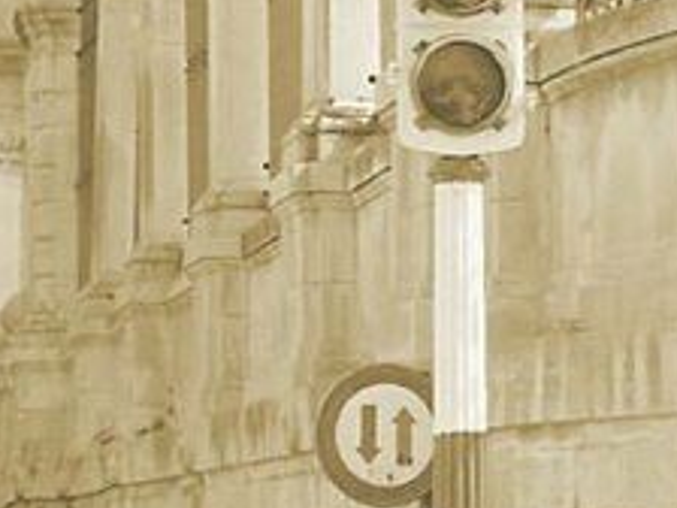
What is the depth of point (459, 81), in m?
6.121
